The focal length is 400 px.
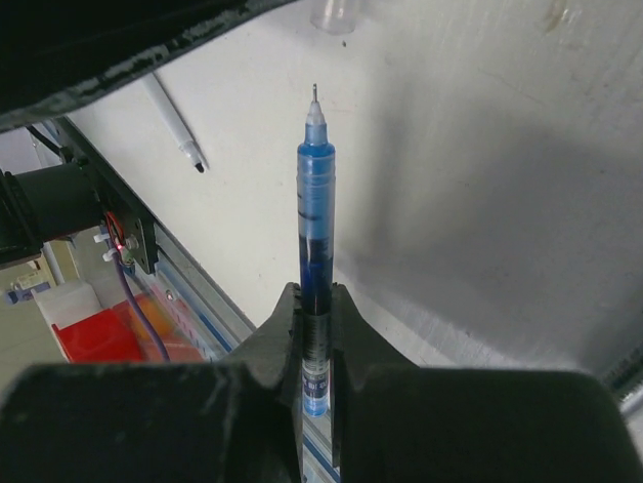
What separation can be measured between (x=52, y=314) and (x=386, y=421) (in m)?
0.715

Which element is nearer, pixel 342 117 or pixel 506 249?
pixel 506 249

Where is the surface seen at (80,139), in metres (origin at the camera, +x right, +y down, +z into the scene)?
(-0.226, -0.095, 0.371)

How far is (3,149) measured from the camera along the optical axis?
1.893 feet

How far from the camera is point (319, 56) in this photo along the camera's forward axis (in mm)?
126

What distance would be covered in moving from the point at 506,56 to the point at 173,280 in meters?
0.297

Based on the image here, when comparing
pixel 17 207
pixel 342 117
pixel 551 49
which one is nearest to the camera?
pixel 551 49

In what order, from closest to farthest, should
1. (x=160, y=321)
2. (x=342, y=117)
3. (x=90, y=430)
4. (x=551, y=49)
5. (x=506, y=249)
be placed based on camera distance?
(x=90, y=430) → (x=551, y=49) → (x=506, y=249) → (x=342, y=117) → (x=160, y=321)

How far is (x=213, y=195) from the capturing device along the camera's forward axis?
0.709 ft

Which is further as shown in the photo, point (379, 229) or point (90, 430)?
point (379, 229)

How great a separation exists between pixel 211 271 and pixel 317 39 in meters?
0.171

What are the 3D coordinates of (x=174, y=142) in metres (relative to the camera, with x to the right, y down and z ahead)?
(-0.084, -0.057, 0.227)

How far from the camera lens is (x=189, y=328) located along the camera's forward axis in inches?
13.46

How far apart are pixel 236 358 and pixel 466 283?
2.81 inches

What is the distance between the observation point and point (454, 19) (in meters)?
0.092

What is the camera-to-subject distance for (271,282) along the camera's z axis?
20.4 centimetres

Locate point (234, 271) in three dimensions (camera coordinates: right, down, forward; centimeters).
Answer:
(-5.0, 1.7, 23.1)

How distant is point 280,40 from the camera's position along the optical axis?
0.136 m

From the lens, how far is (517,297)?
107 mm

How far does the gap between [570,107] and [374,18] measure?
0.056 metres

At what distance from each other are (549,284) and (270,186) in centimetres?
11.4

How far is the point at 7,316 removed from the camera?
204.1cm

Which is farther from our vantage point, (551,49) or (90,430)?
(551,49)
